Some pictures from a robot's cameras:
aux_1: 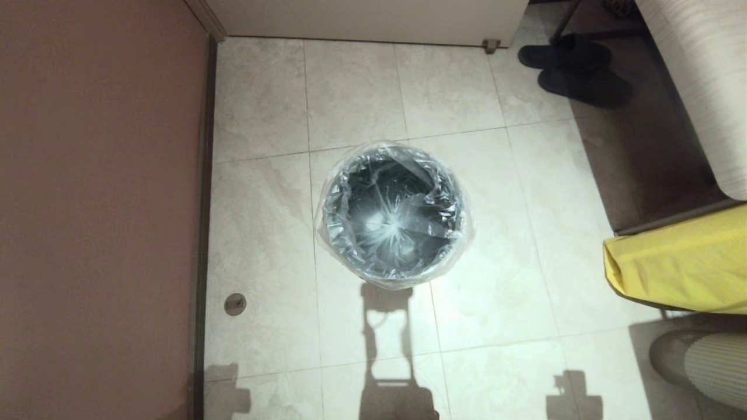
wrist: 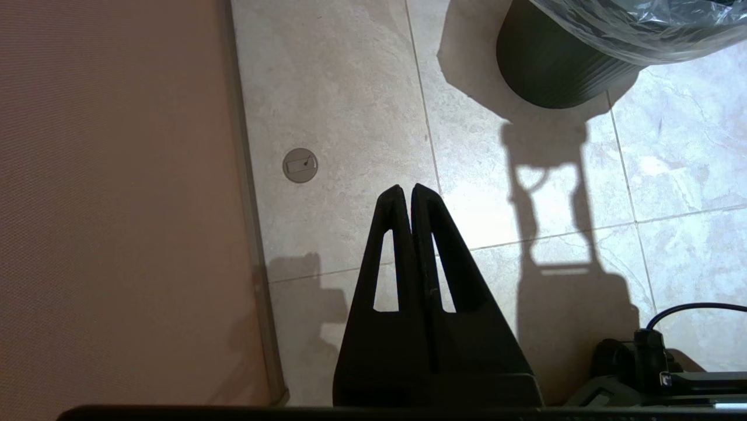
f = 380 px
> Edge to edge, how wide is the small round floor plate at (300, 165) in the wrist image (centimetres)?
5.9 centimetres
